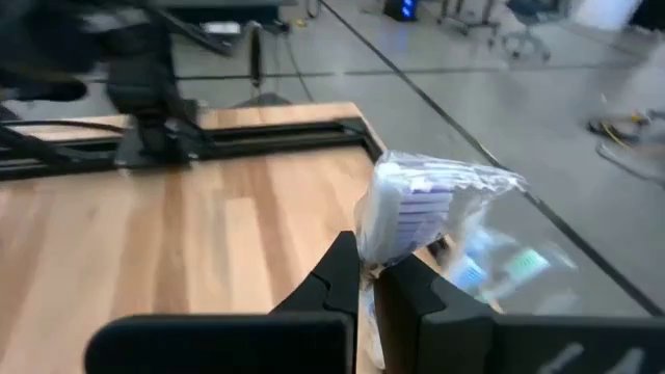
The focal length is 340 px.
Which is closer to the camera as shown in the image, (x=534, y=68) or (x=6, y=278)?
(x=6, y=278)

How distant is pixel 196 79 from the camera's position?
266.6 cm

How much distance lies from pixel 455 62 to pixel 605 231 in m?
2.377

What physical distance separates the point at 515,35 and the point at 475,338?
5213 millimetres

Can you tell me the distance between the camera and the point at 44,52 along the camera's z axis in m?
0.216

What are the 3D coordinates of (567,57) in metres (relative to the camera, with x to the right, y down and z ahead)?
(2.903, -1.614, 4.122)

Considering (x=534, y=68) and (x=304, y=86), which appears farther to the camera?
(x=534, y=68)

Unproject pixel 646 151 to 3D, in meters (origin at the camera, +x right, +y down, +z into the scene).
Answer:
(2.403, -0.283, 2.556)

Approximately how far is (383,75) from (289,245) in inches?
116.84

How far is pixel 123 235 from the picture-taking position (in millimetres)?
449

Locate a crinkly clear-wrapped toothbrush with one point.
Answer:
(421, 209)

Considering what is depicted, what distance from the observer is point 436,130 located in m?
2.486

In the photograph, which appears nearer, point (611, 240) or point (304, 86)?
point (611, 240)

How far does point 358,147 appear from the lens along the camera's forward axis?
66.4 centimetres

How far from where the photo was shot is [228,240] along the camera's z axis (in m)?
0.461

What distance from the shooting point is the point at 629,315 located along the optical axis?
4.675ft

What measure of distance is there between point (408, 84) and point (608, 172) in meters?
1.650

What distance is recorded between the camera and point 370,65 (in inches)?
129.63
